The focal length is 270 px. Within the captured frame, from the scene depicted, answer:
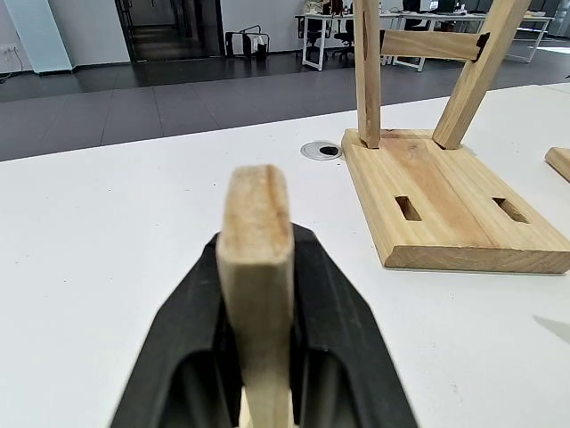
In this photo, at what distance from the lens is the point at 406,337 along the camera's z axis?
167 mm

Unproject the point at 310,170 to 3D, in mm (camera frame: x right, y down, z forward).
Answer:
(34, -70, 339)

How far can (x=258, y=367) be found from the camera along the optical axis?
0.066m

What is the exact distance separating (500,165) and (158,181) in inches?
17.15

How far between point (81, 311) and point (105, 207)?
128 millimetres

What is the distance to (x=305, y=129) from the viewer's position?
452mm

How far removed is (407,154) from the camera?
329mm

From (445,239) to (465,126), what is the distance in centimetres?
20.8

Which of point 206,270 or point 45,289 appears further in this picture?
point 45,289

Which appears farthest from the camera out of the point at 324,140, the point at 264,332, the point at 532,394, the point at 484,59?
the point at 324,140

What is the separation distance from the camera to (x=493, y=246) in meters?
0.204

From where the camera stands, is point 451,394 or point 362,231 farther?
point 362,231

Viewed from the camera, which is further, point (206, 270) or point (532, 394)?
point (532, 394)

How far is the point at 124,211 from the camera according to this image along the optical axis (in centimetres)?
26.6

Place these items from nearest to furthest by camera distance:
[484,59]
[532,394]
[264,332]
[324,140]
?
1. [264,332]
2. [532,394]
3. [484,59]
4. [324,140]

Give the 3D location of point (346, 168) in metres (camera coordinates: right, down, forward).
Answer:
(0.079, -0.073, 0.342)

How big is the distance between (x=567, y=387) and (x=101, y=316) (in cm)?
28.0

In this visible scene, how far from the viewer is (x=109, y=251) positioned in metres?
0.225

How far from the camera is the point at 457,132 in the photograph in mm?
337

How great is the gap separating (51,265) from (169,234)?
0.089 m

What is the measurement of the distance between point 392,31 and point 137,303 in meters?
0.361

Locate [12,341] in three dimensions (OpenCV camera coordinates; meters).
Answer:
(-0.167, 0.071, 0.163)

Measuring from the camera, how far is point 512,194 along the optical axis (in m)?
0.258
